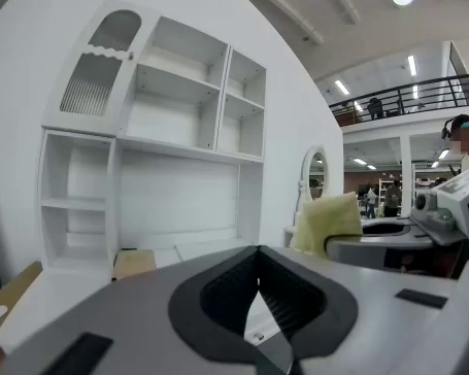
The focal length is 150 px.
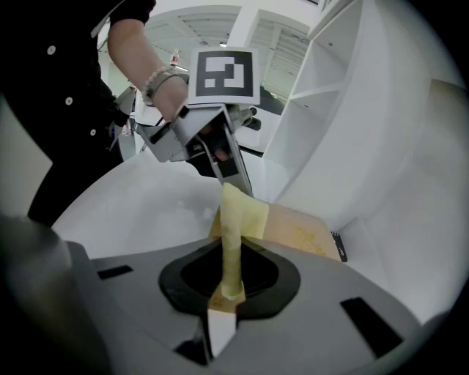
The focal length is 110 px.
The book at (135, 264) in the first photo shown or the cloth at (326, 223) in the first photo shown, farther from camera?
The book

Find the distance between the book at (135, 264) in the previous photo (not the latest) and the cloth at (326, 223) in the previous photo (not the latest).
25.4 inches

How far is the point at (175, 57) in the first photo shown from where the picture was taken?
28.9 inches

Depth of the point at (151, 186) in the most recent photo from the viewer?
7.4 inches

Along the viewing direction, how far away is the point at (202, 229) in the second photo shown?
6.4 inches

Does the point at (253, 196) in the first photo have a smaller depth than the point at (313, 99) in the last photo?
No

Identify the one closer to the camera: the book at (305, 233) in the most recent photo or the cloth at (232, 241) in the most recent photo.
The cloth

